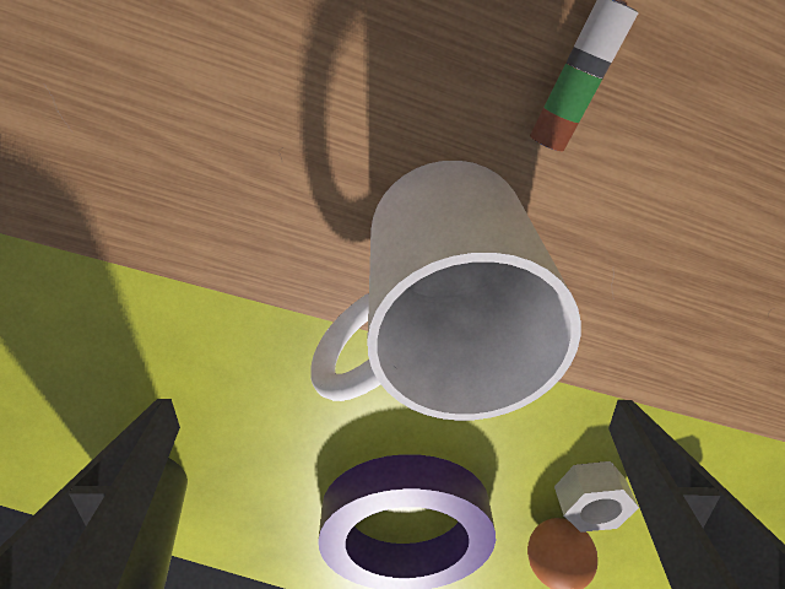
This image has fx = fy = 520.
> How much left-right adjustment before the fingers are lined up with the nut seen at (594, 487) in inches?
right: 4.6 inches
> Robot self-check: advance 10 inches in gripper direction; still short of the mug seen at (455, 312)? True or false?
false
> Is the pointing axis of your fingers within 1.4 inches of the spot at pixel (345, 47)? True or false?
false
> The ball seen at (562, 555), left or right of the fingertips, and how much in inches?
right: 4.0 inches
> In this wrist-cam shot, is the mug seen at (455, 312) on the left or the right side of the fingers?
right
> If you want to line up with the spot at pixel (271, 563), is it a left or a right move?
left
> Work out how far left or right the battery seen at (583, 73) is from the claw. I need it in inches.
right: 2.6 inches
